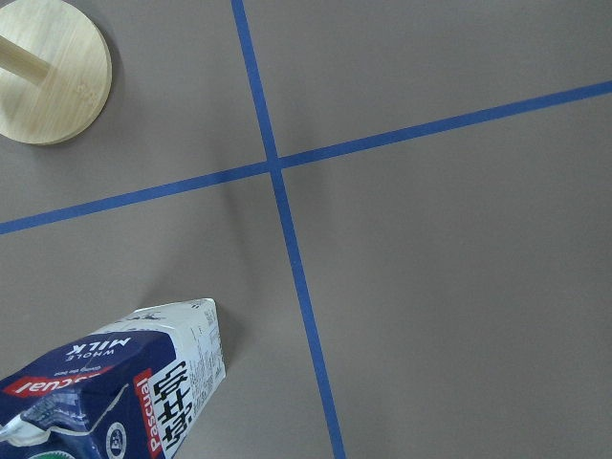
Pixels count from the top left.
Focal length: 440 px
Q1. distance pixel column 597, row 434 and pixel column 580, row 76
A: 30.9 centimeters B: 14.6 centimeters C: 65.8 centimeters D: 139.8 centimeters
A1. A

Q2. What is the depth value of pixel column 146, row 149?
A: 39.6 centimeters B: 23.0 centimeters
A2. A

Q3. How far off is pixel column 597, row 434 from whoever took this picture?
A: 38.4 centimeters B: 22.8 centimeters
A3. A

